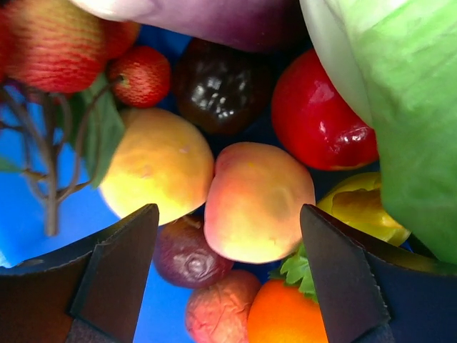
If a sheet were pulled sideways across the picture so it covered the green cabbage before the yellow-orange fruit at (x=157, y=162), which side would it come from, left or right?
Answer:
right
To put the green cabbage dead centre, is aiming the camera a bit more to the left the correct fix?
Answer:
no
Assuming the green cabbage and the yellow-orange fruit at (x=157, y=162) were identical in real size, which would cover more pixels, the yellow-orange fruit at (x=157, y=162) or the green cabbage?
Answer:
the green cabbage
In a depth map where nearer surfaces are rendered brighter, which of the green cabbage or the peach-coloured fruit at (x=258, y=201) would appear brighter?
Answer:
the green cabbage
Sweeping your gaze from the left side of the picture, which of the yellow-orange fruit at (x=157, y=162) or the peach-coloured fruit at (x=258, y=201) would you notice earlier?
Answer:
the yellow-orange fruit
